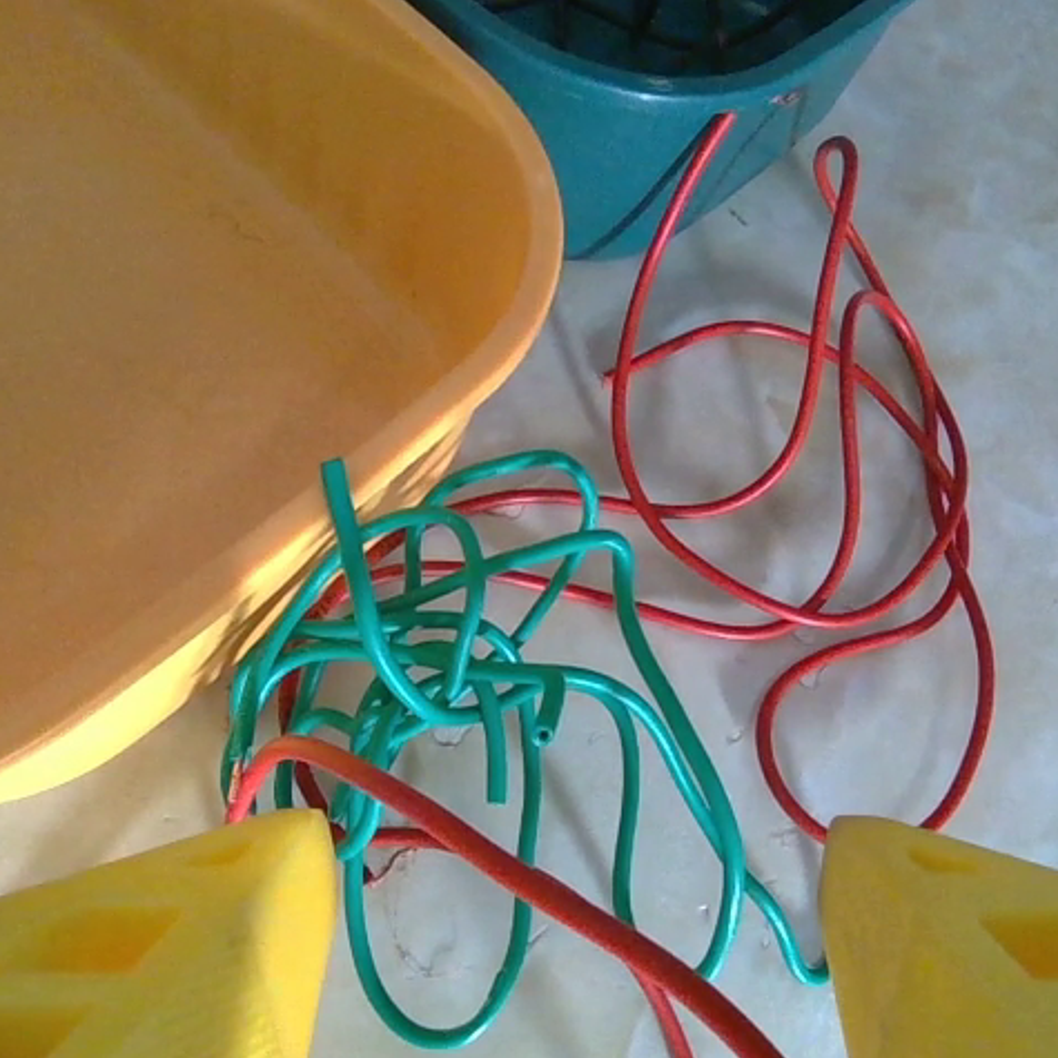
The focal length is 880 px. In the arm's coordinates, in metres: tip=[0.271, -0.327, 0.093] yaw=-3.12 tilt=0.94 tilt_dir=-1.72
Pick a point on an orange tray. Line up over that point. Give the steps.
Orange tray: at (208, 243)
Going straight down, the gripper lands at: (482, 908)
Offset right in the picture ≈ -0.073 m
Offset up in the picture ≈ 0.141 m
Picture right, in the arm's axes = (cos(yaw), sin(yaw)) = (cos(-3.12), sin(-3.12)) = (-1.000, -0.022)
Picture up, in the arm's axes = (-sin(yaw), cos(yaw)) = (0.022, -1.000)
Move = offset right · picture right + offset up · picture up = -0.073 · (-1.000, -0.022) + 0.141 · (0.022, -1.000) = (0.076, -0.139) m
Target = tip + move = (0.271, -0.327) + (0.076, -0.139) = (0.347, -0.466) m
Length of the move = √(0.076² + (-0.139)²) = 0.158 m
Lined up to begin with (within 0.02 m)? 0.158 ≥ 0.02, so no
